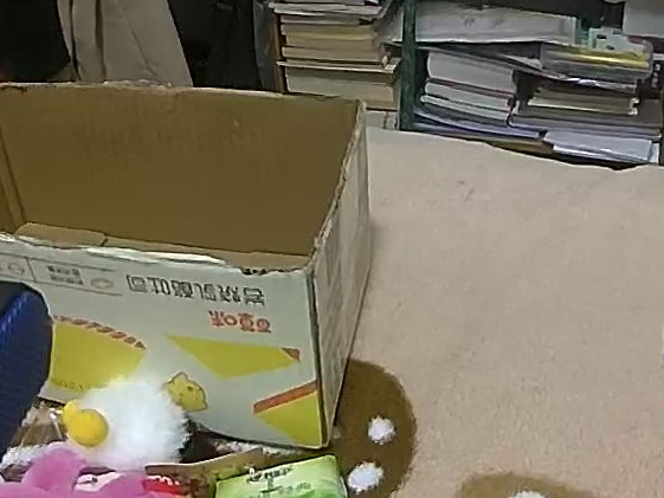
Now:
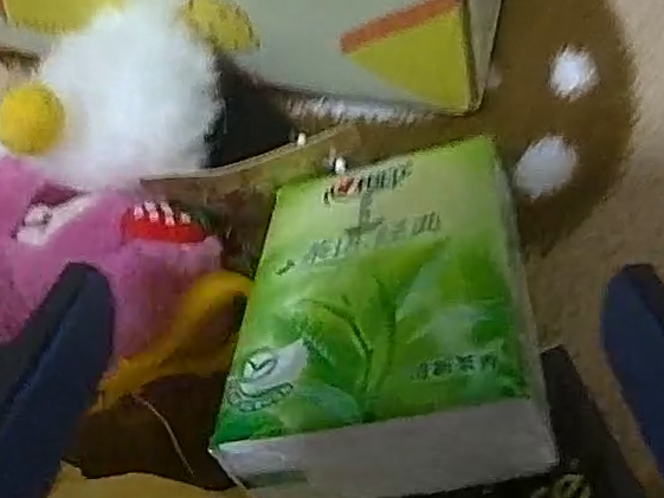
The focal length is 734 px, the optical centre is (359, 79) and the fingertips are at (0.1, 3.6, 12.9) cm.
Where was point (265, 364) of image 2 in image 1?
out of view
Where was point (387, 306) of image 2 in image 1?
out of view
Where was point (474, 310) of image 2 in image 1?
out of view
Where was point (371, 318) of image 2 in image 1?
out of view
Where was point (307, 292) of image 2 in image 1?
out of view
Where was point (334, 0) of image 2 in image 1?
[253, 385]
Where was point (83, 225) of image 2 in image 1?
[120, 483]
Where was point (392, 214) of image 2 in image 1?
[285, 484]
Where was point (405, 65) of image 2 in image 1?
[287, 420]
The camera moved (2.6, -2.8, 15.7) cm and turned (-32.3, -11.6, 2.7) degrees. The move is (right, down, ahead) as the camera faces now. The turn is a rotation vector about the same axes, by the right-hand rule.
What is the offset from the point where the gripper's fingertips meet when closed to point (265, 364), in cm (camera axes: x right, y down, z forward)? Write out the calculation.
In image 1: out of view, so can't triangulate
Depth ≈ 11.7 cm
Right of the camera ≈ -1.6 cm
Down from the camera ≈ 4.9 cm
From the fingertips = (right, down, depth) − fingertips = (-1.6, 4.9, 11.7) − (0.1, 3.6, 12.9) = (-1.7, 1.3, -1.2) cm
Between the fingers? yes
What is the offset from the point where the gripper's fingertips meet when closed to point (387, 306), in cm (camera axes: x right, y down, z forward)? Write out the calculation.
In image 1: out of view, so can't triangulate
Depth ≈ 11.9 cm
Right of the camera = (x − centre x) × depth / focal length = (387 − 359) × 11.9 / 734 = 0.5 cm
Down from the camera = (y − centre y) × depth / focal length = (306 − 79) × 11.9 / 734 = 3.7 cm
From the fingertips = (right, down, depth) − fingertips = (0.5, 3.7, 11.9) − (0.1, 3.6, 12.9) = (0.4, 0.1, -1.0) cm
Between the fingers? yes
